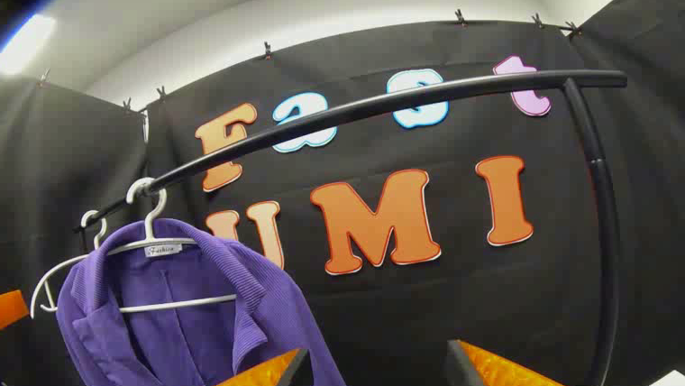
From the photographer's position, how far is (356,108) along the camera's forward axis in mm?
229

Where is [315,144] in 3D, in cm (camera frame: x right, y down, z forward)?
(-10.0, -20.3, 105.0)

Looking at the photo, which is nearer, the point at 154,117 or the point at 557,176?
the point at 557,176

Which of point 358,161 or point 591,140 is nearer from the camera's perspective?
point 591,140

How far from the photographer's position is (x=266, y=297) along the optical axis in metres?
0.374

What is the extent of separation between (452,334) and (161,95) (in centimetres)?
199.8

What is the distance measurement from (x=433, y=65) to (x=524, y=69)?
15.38 inches

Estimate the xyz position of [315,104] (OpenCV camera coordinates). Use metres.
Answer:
(-0.115, -0.406, 1.106)

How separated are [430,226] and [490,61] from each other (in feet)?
2.705

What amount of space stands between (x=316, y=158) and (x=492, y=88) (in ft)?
2.850

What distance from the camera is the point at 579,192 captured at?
0.759 m

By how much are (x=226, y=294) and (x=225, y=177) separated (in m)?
0.831

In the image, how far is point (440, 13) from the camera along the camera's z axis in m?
1.114

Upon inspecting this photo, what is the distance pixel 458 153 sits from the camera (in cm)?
90.2

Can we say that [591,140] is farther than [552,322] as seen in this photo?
No

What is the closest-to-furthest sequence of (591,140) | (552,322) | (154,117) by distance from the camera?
(591,140), (552,322), (154,117)

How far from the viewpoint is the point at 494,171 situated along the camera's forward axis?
2.810 ft

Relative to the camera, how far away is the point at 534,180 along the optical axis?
81.3 cm

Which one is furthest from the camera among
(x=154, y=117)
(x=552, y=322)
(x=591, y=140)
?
(x=154, y=117)

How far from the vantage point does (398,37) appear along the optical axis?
1.095 metres

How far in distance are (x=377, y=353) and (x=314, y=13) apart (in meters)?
1.901

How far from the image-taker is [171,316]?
13.70 inches

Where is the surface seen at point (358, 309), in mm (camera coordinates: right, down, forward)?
(48, 443, 892)
